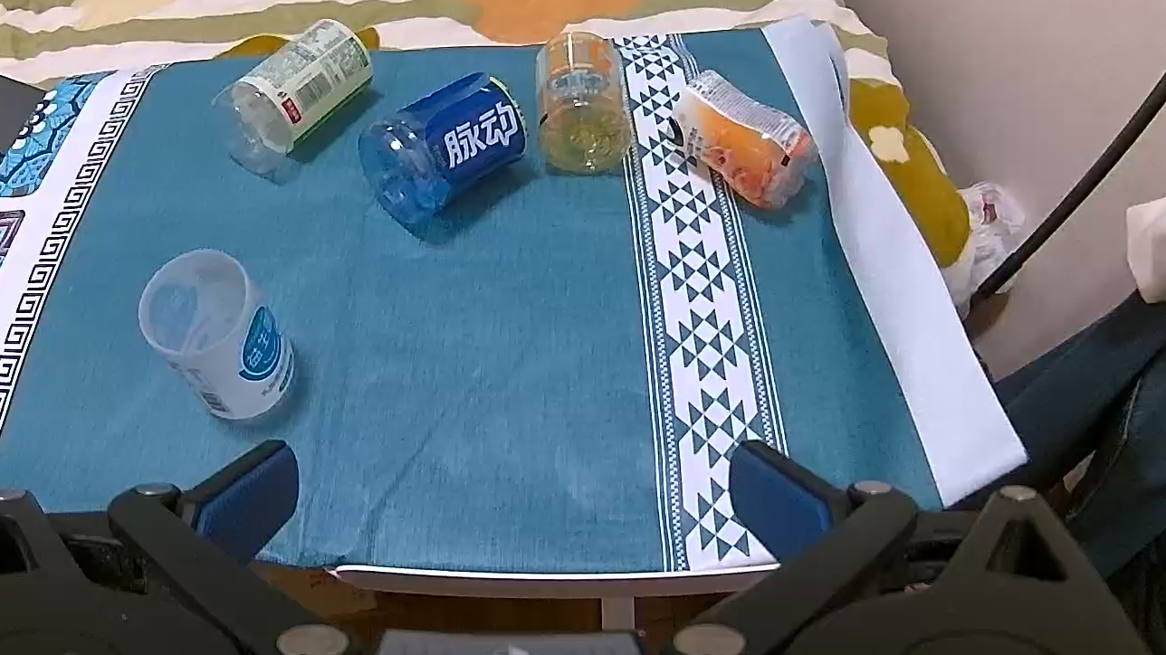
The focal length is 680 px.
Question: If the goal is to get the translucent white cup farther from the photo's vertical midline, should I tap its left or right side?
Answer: right

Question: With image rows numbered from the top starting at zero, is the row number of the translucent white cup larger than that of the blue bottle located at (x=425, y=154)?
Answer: yes

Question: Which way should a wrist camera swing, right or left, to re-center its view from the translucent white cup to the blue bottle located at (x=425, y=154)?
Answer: right

